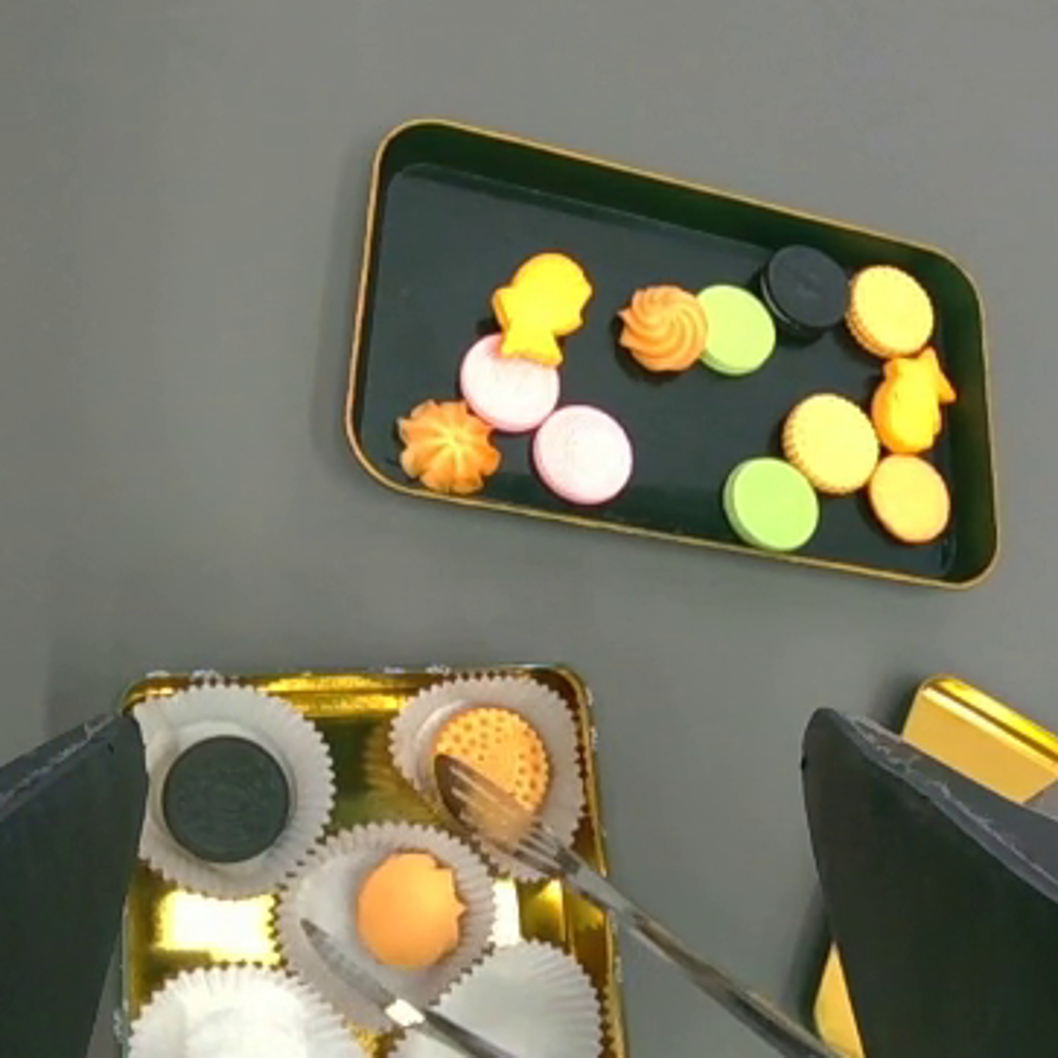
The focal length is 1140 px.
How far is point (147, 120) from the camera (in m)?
0.495
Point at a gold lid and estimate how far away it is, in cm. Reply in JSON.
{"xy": [974, 738], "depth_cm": 52.7}
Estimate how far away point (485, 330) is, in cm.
51.3
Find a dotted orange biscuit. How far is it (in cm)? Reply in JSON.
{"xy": [499, 756], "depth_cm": 44.2}
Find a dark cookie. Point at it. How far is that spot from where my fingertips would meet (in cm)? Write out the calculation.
Where the fingertips would meet: pixel (470, 740), depth ≈ 14.9 cm
Dark cookie: pixel (220, 800), depth ≈ 40.6 cm
Forward = object depth - fingertip depth = 40.6 - 14.9 = 25.7 cm
Right of the fingertips ≈ -8.8 cm
Down from the fingertips ≈ 5.4 cm
Distance = √(forward² + right² + down²) = √(25.7² + (-8.8)² + 5.4²) = 27.7 cm
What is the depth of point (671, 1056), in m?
0.449
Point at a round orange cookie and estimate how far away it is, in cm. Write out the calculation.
Location: (412, 907)
Edges: (410, 852), (410, 969)
Apparent size = 969 - 852 = 117 px
Physical size ≈ 4.1 cm
Distance from the camera = focal length · physical size / apparent size = 1140 · 4.1 / 117 = 39.9 cm
